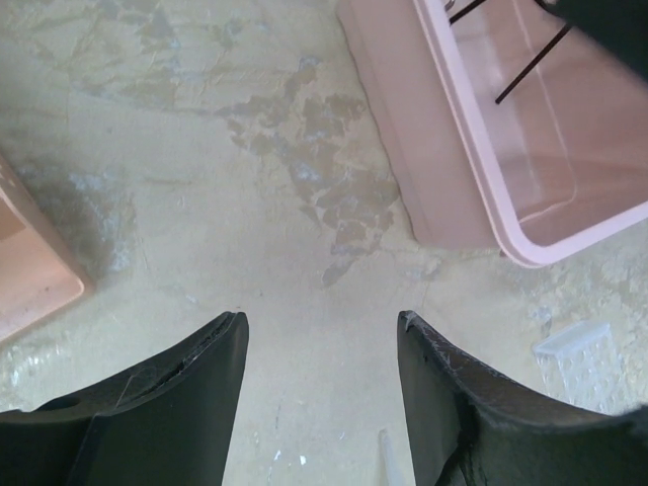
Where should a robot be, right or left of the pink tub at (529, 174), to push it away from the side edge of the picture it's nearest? right
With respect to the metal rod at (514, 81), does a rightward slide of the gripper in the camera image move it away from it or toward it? toward it
